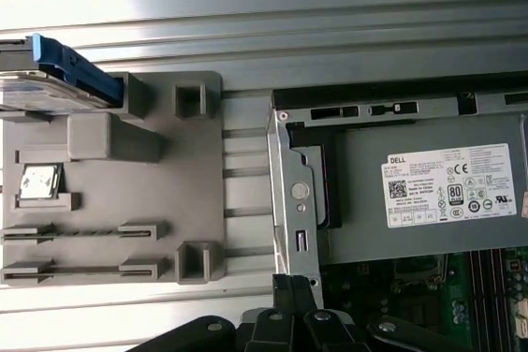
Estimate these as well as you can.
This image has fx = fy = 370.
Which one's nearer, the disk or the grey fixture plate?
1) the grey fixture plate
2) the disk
2) the disk
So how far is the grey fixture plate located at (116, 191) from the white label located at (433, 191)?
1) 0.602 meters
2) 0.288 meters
2) 0.288 meters
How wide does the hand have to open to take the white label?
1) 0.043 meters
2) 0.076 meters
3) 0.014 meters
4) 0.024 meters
1) 0.043 meters
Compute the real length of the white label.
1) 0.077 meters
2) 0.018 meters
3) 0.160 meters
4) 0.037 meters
1) 0.077 meters
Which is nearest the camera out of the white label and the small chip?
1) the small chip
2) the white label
2) the white label
